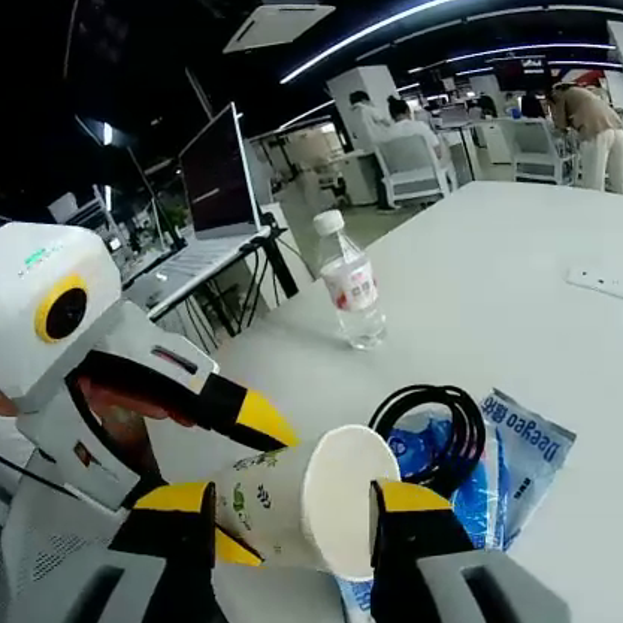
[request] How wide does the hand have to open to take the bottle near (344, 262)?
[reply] 5.4 centimeters
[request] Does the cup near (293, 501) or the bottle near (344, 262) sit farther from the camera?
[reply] the bottle
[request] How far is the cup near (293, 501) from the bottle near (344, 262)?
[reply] 28.5 centimeters
